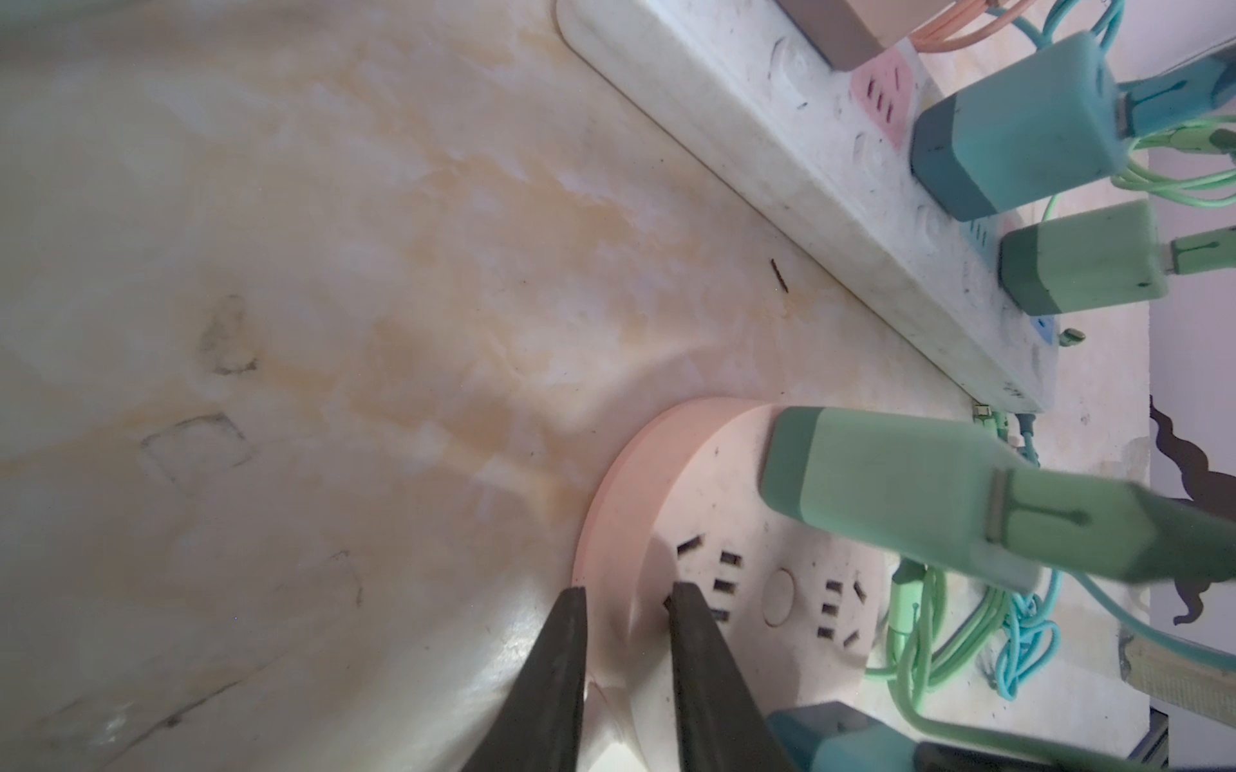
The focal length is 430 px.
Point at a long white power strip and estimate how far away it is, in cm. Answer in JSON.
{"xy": [795, 130], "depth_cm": 12.4}
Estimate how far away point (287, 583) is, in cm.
8.4
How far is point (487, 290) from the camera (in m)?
0.105
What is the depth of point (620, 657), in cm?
9.3
